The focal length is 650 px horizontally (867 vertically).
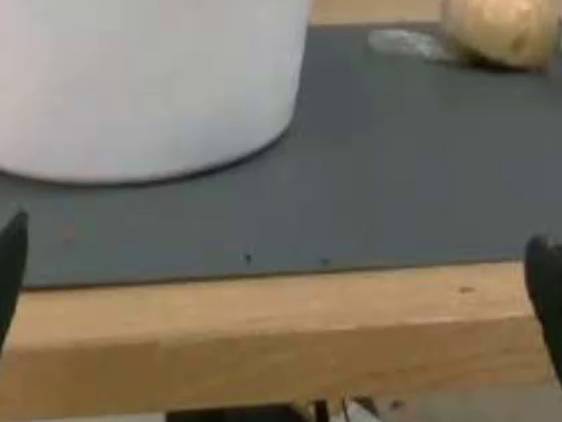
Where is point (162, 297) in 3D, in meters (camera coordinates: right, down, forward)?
(-0.041, 0.022, 0.220)

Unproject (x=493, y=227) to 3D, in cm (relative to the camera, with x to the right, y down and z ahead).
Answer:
(8.4, 0.5, 26.9)

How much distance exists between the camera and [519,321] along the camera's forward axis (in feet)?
0.72

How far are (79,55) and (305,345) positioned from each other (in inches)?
5.10

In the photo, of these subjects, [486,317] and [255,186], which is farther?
[255,186]

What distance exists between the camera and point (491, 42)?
46.5 cm

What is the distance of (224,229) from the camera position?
0.26 m

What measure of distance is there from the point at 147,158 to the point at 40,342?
0.10 m

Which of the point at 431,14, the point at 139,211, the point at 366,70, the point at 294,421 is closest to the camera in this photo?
the point at 139,211

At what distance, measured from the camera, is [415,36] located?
52.7 cm

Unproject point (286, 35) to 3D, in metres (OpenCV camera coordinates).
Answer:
(0.002, -0.062, 0.310)

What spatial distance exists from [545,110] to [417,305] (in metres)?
0.22

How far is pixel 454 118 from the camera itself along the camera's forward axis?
382 millimetres

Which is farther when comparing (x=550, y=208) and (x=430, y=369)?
(x=550, y=208)

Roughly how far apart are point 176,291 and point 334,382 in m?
0.06

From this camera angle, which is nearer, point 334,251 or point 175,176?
point 334,251

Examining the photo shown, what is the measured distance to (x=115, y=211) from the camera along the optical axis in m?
0.27

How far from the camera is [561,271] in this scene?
11.6 cm

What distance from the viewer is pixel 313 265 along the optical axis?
0.24m

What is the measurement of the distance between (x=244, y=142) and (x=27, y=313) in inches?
5.11

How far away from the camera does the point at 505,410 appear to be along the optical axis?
1517 millimetres

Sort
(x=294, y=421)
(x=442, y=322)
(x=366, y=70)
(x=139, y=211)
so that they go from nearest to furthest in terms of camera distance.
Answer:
(x=442, y=322), (x=139, y=211), (x=366, y=70), (x=294, y=421)

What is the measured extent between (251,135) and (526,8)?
245 mm
